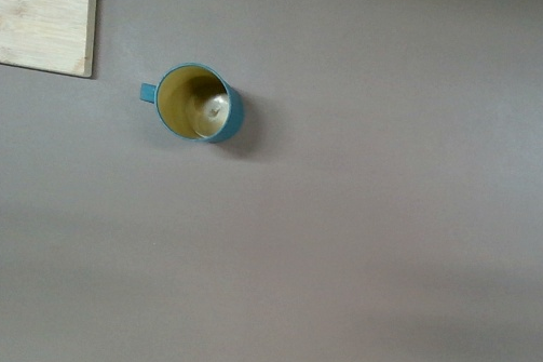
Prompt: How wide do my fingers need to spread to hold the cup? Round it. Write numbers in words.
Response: Ten centimetres.

